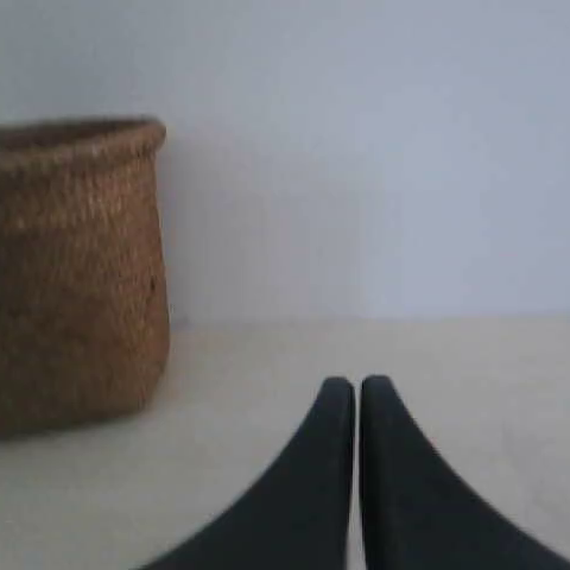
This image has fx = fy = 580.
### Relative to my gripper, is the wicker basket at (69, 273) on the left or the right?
I'm going with left.

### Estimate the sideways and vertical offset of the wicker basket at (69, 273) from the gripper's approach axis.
Go 0.229 m left and 0.103 m down.

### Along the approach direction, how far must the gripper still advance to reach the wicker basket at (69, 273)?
About 0.336 m.

